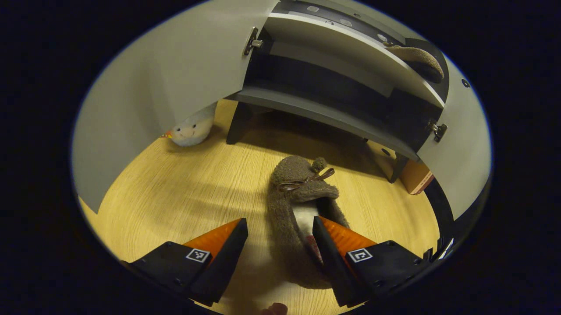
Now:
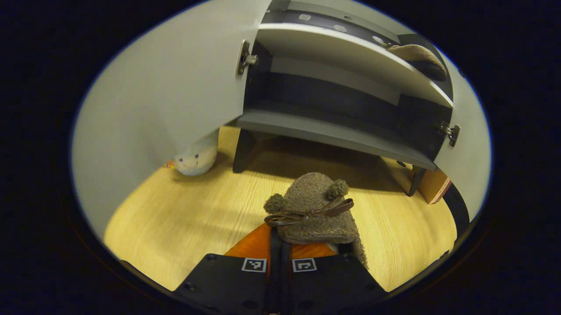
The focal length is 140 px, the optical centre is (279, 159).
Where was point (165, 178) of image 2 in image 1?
[159, 149]
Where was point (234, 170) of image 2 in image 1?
[227, 142]
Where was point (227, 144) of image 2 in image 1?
[221, 118]
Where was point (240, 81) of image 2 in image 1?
[245, 60]
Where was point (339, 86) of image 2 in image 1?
[335, 73]
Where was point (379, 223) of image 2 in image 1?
[361, 201]
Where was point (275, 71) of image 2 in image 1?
[274, 54]
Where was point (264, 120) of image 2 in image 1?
[262, 96]
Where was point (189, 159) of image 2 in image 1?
[187, 129]
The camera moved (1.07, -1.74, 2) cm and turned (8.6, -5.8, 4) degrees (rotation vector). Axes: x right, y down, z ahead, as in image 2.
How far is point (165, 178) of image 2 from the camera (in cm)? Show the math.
Match in image 1: (159, 149)
Lens distortion: too large to triangulate
Depth by eye ≈ 22.9 cm
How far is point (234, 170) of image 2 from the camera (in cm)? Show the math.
Match in image 1: (227, 142)
Lens distortion: small
Without the rotation = (227, 142) rotated by (-8.6, 5.8, -4) degrees = (243, 166)
Disparity in x = 243 − 234 = 9 px, too small to triangulate
Depth by eye ≈ 28.0 cm
